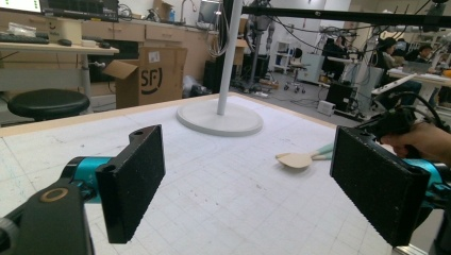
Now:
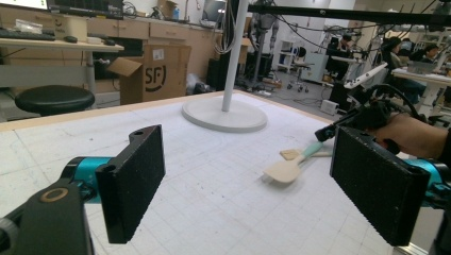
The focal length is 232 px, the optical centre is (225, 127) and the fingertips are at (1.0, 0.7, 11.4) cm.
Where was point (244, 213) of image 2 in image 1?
[238, 220]
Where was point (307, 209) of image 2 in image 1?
[303, 216]
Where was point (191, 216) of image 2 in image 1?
[184, 225]
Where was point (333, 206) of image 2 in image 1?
[329, 212]
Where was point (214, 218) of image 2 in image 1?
[207, 227]
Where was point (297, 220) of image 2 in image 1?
[292, 227]
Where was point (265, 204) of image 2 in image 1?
[260, 211]
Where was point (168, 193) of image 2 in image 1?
[160, 202]
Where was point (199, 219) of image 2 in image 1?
[192, 228]
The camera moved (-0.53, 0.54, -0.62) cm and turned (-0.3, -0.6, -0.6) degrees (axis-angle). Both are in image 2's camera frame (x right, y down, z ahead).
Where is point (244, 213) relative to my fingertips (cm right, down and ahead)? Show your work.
Same point in image 1: (238, 220)
Lens distortion: small
Corrected for the turn = (238, 220) rotated by (0.3, 0.6, 0.6) degrees = (239, 219)
Disparity in y = 219 - 213 = 6 px, too small to triangulate
Depth by eye ≈ 27.0 cm
Right of the camera = (x - centre x) * depth / focal length = (244 - 225) * 27.0 / 232 = 2.2 cm
Down from the camera = (y - centre y) * depth / focal length = (213 - 127) * 27.0 / 232 = 10.0 cm
Offset = (right, down, depth) - fingertips = (2.2, 10.0, 27.0) - (1.0, 0.7, 11.4) = (1.2, 9.3, 15.6) cm
Would the fingertips close on that exact spot? no
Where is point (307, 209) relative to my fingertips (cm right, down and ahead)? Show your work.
Same point in image 1: (303, 216)
Lens distortion: small
Corrected for the turn = (303, 216) rotated by (0.3, 0.6, 0.6) degrees = (305, 216)
Disparity in y = 216 - 209 = 7 px, too small to triangulate
Depth by eye ≈ 29.1 cm
Right of the camera ≈ 10.4 cm
Down from the camera ≈ 10.5 cm
Offset = (right, down, depth) - fingertips = (10.4, 10.5, 29.1) - (1.0, 0.7, 11.4) = (9.4, 9.8, 17.7) cm
Would the fingertips close on that exact spot? no
